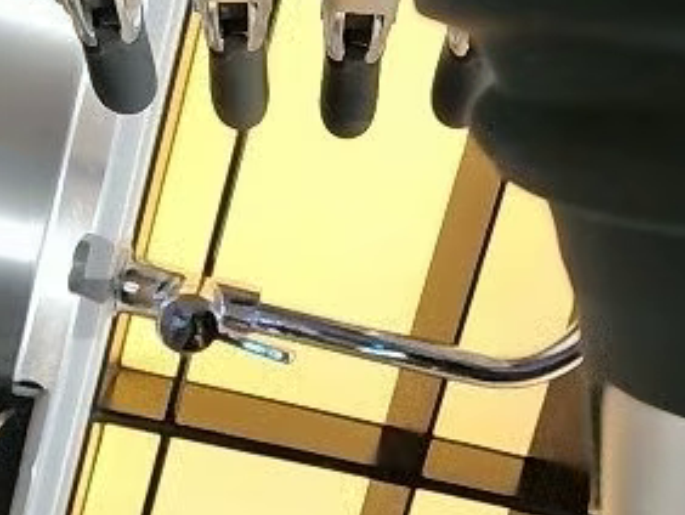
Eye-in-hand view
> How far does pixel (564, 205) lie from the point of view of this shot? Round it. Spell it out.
Seven centimetres
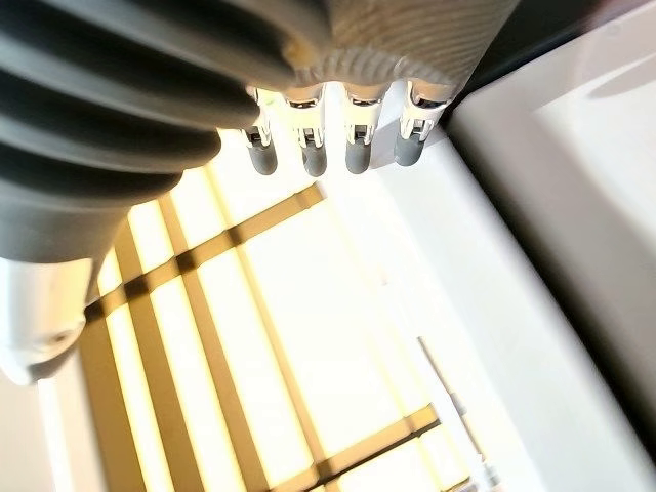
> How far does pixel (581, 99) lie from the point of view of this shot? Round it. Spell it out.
Sixteen centimetres
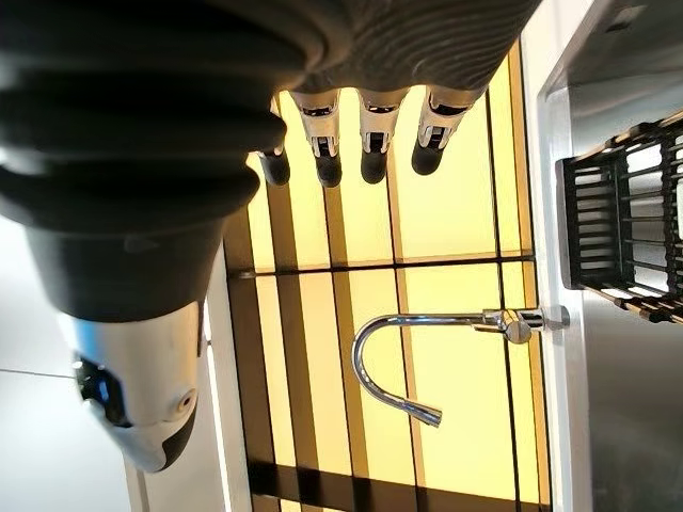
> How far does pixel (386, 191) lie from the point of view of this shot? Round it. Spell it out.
Seventy-six centimetres
